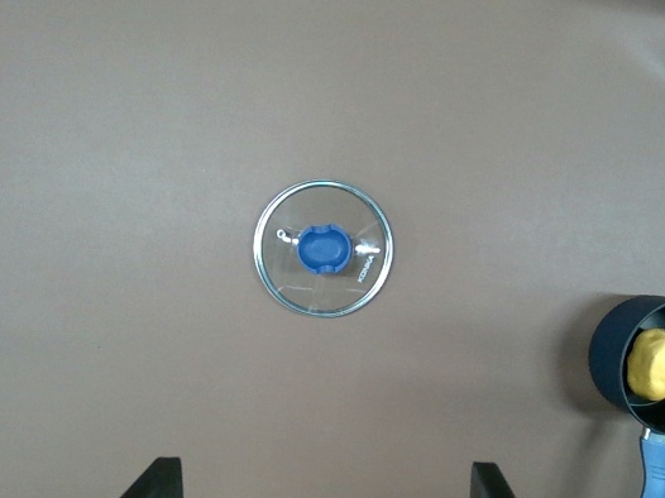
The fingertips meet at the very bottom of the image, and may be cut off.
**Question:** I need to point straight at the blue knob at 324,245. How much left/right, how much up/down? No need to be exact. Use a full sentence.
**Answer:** The in-plane displacement between the gripper axis and the blue knob at 324,245 amounts to 29 millimetres to the left and 95 millimetres up.

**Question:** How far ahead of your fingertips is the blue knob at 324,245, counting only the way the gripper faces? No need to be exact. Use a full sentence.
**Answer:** For the fingertips to be even with the blue knob at 324,245, the arm must advance 413 millimetres.

